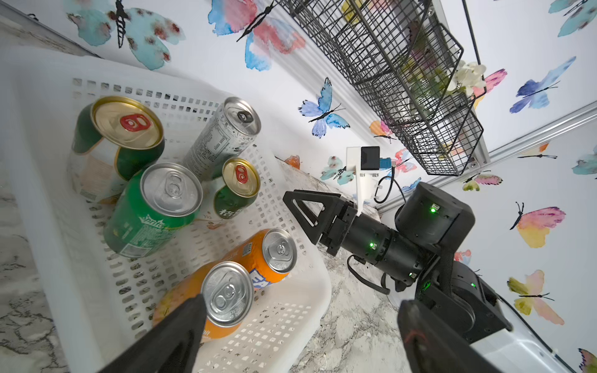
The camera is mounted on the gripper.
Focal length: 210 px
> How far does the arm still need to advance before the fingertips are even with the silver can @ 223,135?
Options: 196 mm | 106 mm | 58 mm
196 mm
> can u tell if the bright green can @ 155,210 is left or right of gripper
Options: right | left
left
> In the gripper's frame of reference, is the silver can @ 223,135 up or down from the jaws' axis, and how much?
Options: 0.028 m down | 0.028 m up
0.028 m up
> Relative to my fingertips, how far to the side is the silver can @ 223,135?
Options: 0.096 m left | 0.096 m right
0.096 m left
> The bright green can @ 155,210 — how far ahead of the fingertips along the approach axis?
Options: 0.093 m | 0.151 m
0.093 m
